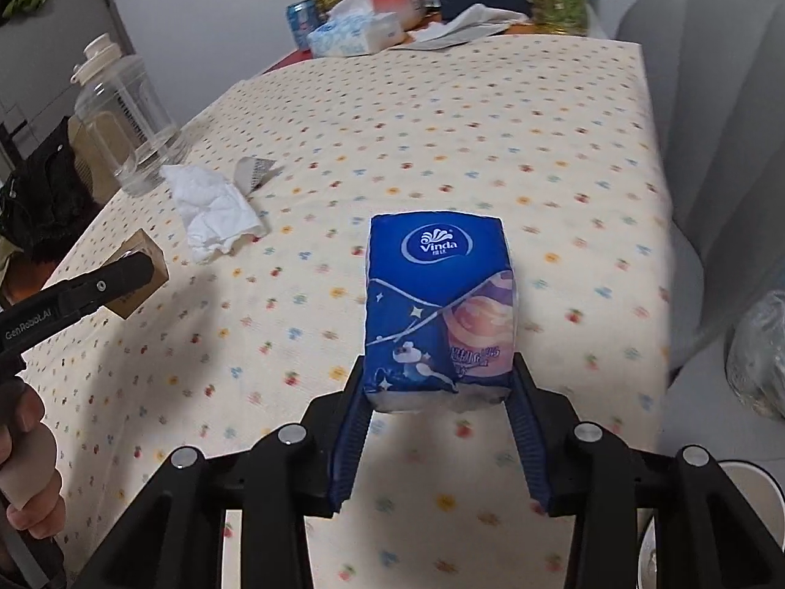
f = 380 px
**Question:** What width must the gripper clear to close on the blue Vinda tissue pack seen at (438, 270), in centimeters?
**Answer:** approximately 4.8 centimeters

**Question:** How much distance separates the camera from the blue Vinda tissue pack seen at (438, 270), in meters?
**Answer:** approximately 0.128 meters

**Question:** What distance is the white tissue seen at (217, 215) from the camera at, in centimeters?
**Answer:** approximately 23.4 centimeters

